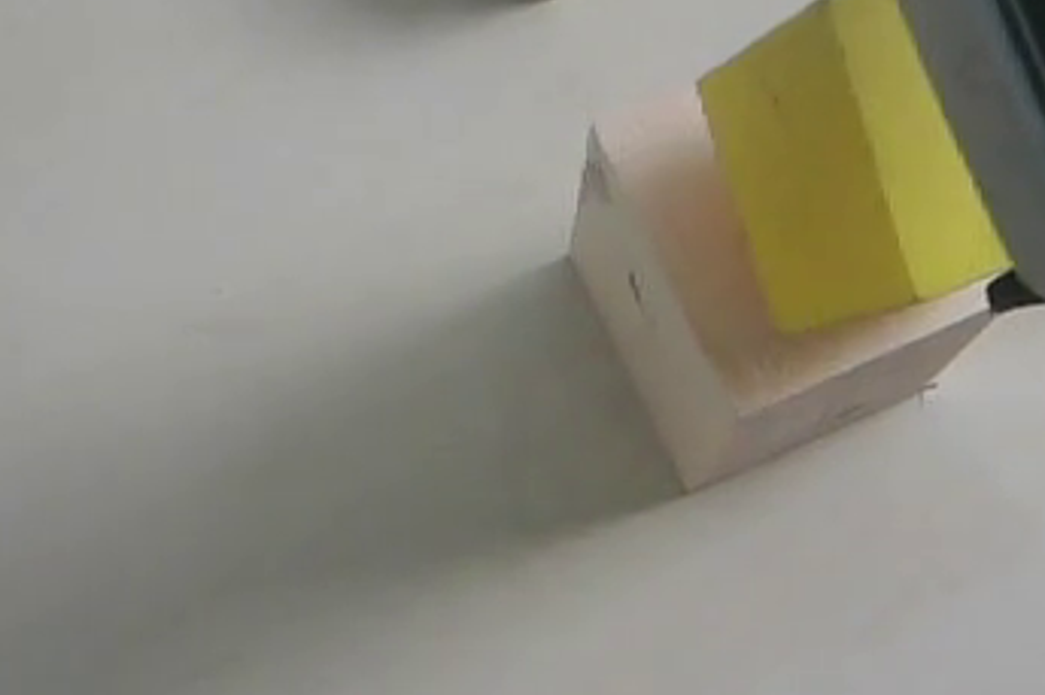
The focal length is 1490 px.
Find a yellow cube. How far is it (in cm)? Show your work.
Location: (867, 220)
Edge pixels: (778, 29), (898, 307)
Apparent size = sqrt((898 - 778)^2 + (307 - 29)^2) = 303 px
Real size ≈ 5.7 cm
Depth = focal length * real size / apparent size = 1490 * 5.7 / 303 = 28.0 cm
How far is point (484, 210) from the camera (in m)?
0.434
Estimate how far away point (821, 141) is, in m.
0.281
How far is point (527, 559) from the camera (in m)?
0.413
